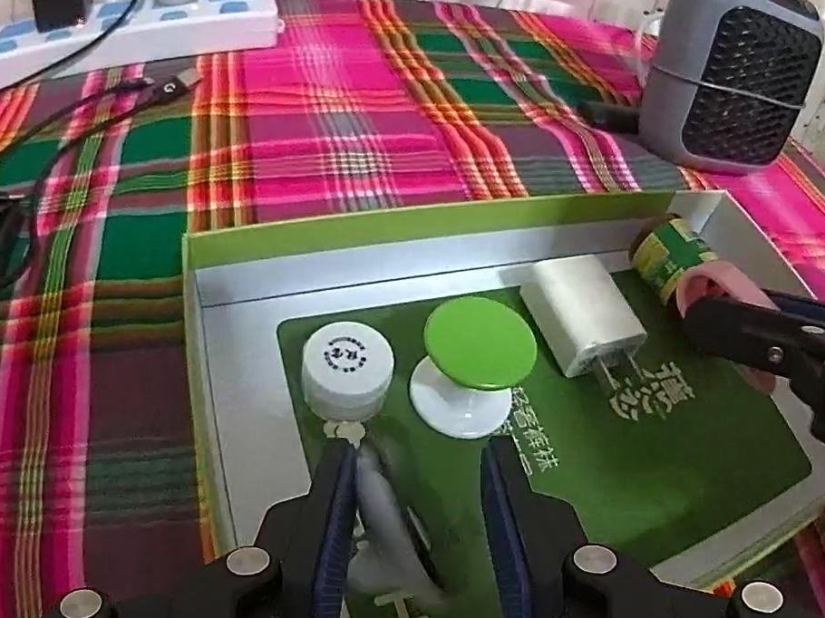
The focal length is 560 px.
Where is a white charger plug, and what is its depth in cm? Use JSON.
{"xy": [587, 325], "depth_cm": 18.3}
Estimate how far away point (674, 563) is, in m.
0.149
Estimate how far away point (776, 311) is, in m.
0.140
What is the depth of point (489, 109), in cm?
31.7
